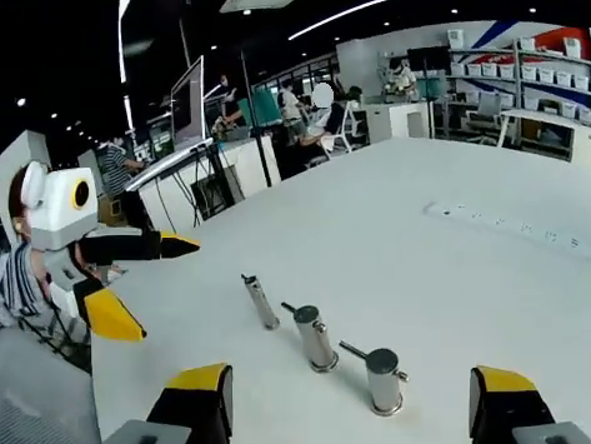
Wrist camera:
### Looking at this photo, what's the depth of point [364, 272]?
It's roughly 31.0cm from the lens.

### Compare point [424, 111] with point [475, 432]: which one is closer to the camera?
The nearer one is point [475, 432].

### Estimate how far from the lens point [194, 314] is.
32.0cm from the camera.

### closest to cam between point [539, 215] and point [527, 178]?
It looks like point [539, 215] is nearer.

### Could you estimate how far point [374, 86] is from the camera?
About 526.5cm from the camera.

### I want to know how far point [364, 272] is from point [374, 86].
I get 608.8cm.

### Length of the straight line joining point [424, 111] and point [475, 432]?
Somewhere around 424.2cm.

